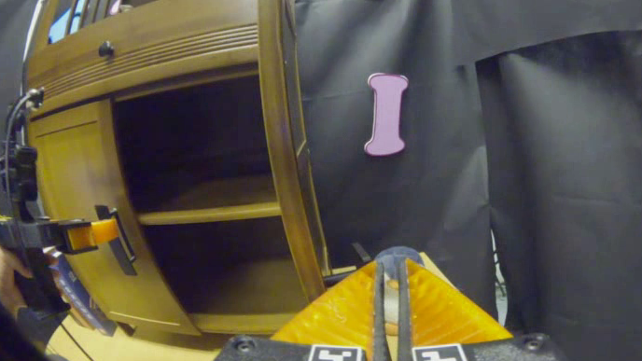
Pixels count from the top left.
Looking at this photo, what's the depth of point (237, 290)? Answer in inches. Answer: 28.4 inches from the camera.
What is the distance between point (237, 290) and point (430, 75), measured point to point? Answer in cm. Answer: I get 100.1 centimeters.
